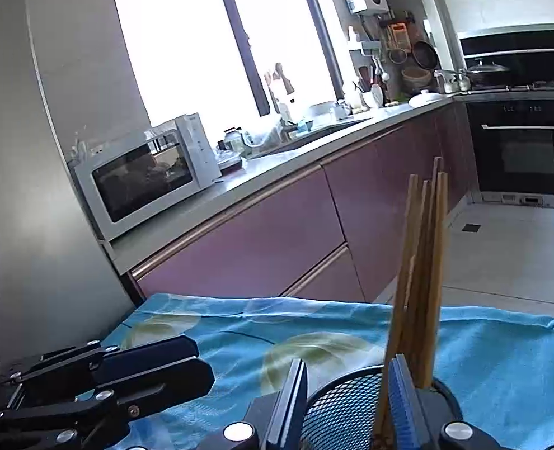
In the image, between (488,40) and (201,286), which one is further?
(488,40)

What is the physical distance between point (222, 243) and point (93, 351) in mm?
772

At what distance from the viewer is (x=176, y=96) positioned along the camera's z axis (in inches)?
60.50

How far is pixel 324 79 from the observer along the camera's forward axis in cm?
228.2

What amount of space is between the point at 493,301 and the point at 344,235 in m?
0.733

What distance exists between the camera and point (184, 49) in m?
1.546

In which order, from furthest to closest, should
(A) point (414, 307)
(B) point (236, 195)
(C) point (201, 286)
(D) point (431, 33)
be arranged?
(D) point (431, 33)
(B) point (236, 195)
(C) point (201, 286)
(A) point (414, 307)

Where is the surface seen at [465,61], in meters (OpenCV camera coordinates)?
(1.328, -1.321, 2.115)

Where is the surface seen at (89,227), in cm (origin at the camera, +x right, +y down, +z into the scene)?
(-38.1, -1.0, 62.1)

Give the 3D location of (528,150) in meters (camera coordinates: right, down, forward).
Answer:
(1.536, -0.554, 1.716)

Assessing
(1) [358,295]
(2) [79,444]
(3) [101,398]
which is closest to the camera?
(2) [79,444]

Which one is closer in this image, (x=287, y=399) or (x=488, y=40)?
(x=287, y=399)

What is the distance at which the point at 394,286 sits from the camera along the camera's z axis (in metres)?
1.548

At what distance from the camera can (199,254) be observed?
0.883 metres

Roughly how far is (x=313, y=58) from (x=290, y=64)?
0.240 metres

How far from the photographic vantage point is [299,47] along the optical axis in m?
2.103

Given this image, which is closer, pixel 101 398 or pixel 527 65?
pixel 101 398

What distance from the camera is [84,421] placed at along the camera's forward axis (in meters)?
0.099

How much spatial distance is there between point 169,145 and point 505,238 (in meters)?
1.751

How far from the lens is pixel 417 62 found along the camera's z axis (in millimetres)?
2354

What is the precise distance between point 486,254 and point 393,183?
2.185 feet

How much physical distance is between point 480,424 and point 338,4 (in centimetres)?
257.2

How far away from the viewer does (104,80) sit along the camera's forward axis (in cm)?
120.1
